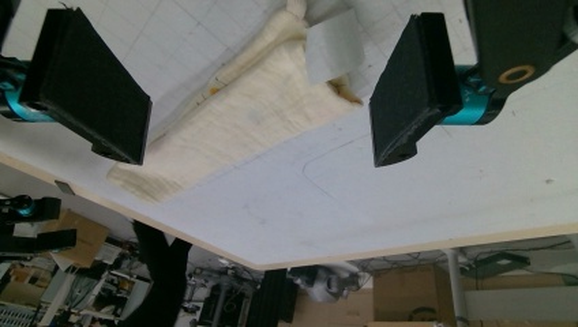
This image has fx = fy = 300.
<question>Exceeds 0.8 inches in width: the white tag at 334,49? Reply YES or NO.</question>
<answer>YES</answer>
